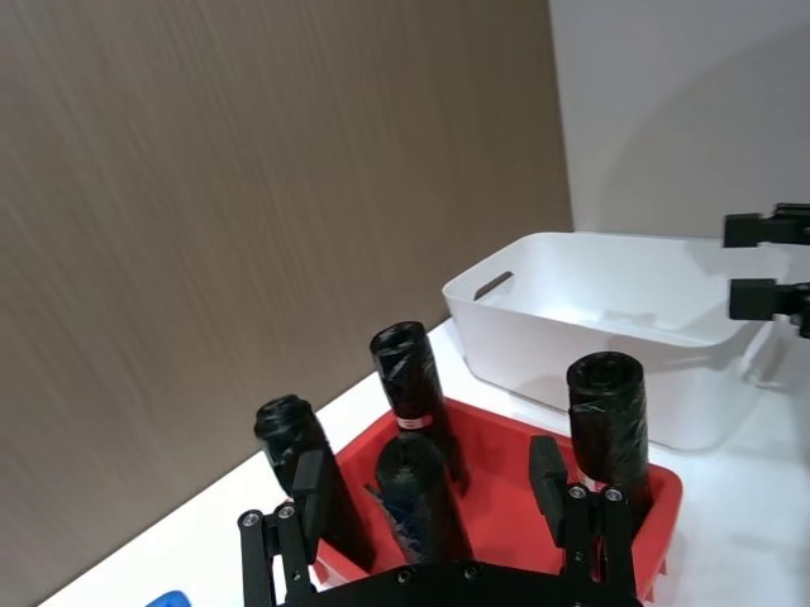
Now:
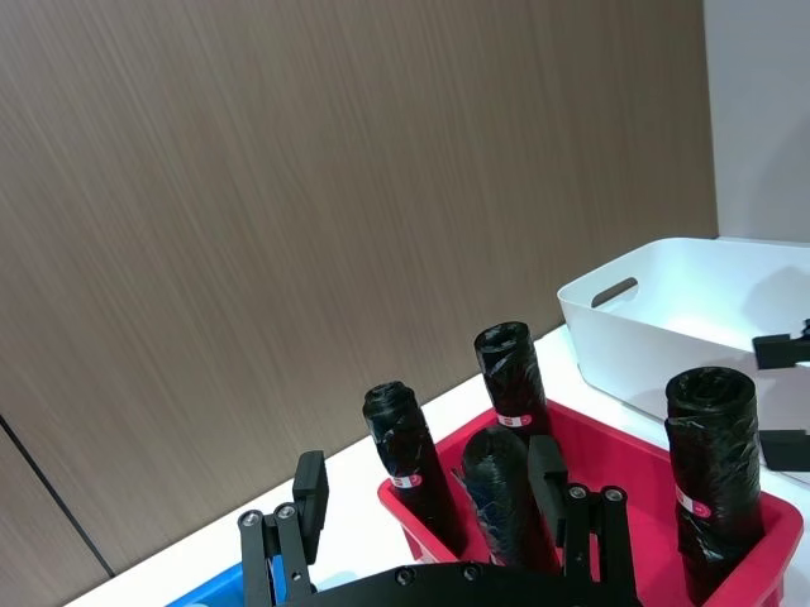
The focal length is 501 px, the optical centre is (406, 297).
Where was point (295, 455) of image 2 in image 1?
[171, 489]
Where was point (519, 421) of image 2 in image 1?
[420, 423]
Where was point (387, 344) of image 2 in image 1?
[271, 354]
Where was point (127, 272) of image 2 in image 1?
out of view
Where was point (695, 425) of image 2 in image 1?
[597, 410]
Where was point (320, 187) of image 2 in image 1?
[185, 186]
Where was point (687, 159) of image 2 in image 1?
[546, 160]
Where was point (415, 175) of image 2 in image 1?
[291, 172]
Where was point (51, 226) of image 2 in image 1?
out of view
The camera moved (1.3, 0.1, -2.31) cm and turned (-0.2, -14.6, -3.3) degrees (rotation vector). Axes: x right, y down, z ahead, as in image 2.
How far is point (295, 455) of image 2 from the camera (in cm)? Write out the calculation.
Same point in image 1: (171, 489)
Lens distortion: small
Corrected for the turn = (171, 489) rotated by (0.2, 14.6, 3.3) degrees = (304, 462)
Disparity in x = 304 - 295 = 9 px, too small to triangulate
Depth by eye ~ 58.0 cm
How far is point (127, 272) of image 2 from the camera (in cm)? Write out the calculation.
Same point in image 1: out of view, so can't triangulate
Depth by eye ~ 46.9 cm
